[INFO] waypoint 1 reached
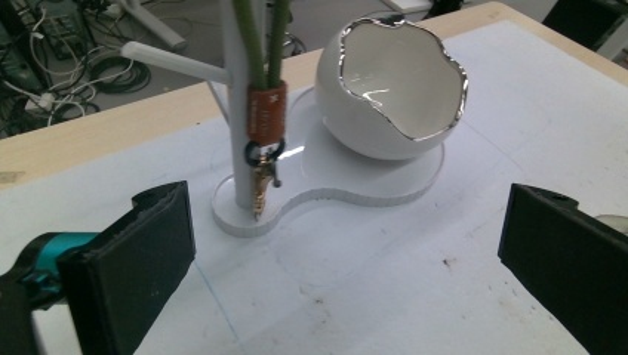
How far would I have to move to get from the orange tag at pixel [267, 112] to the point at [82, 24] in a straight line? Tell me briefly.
About 151.9 cm, straight-line.

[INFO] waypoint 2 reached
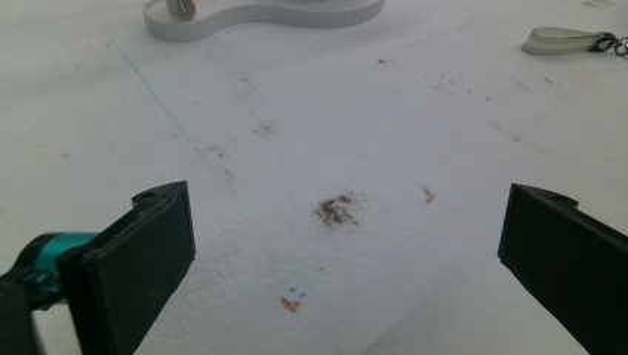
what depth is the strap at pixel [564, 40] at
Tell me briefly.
It's about 29.7 cm away.

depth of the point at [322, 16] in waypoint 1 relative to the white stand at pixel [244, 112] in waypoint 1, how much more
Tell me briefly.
164.0 cm, approximately.

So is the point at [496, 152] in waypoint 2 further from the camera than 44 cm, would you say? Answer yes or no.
no

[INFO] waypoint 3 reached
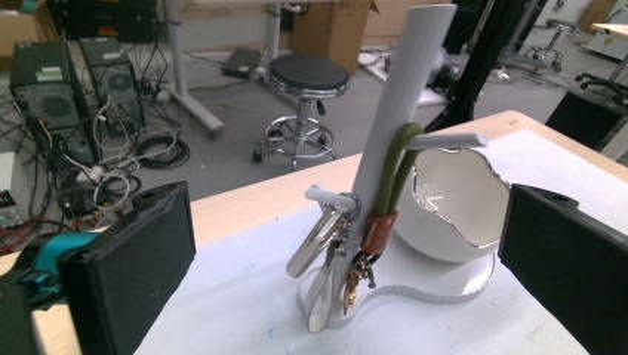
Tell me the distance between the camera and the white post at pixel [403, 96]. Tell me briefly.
Maybe 16.6 cm.

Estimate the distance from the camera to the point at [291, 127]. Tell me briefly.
Its depth is about 152.8 cm.

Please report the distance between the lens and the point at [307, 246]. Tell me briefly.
Roughly 21.7 cm.

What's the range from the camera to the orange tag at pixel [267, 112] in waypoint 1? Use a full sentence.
The orange tag at pixel [267, 112] in waypoint 1 sits about 17.0 cm away.

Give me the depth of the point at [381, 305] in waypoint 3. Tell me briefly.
Maybe 31.5 cm.

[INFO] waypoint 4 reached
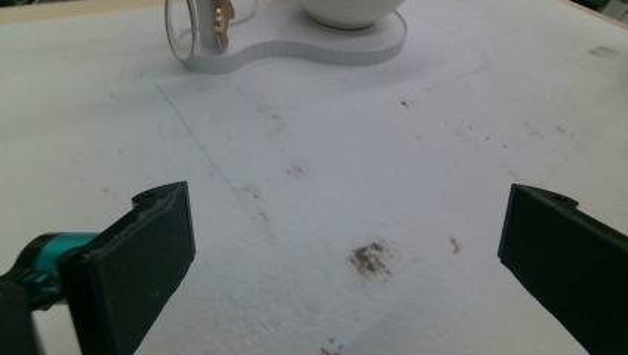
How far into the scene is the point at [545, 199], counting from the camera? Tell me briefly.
I'd estimate 8.2 cm.

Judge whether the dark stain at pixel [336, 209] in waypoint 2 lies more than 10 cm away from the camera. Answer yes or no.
yes

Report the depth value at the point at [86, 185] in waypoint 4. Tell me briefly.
About 18.7 cm from the camera.

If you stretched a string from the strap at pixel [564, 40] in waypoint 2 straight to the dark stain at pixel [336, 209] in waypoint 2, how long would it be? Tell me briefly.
It comes to 29.0 cm.

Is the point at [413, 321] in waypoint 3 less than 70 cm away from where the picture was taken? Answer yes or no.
yes

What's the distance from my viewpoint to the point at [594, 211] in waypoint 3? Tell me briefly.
It's roughly 48.8 cm from the lens.

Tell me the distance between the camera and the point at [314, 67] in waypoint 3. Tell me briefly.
126.1 cm, roughly.

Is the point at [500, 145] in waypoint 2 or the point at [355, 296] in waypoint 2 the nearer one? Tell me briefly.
The point at [355, 296] in waypoint 2 is in front.

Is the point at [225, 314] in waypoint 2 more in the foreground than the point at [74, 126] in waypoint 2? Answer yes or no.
yes

